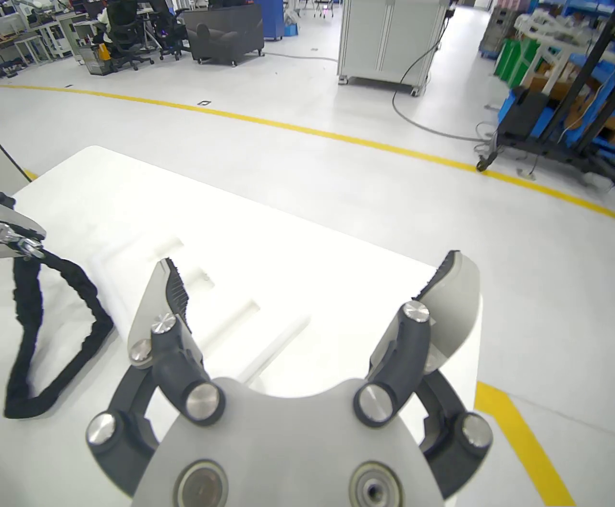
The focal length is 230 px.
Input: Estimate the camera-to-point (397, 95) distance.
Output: 2.33 m
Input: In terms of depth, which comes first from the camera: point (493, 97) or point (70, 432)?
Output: point (70, 432)
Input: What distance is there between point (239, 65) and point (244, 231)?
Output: 3.95 m
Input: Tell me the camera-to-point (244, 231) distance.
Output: 0.40 m
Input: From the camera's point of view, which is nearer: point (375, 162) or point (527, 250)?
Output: point (527, 250)
